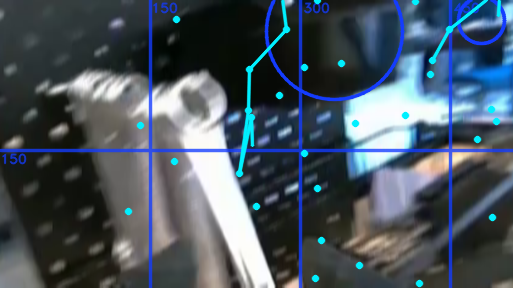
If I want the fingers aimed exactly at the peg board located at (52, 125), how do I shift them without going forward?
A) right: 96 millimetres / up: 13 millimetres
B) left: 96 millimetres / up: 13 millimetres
B
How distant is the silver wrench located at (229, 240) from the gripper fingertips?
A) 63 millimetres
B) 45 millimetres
B
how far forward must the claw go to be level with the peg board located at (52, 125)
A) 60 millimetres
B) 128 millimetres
B
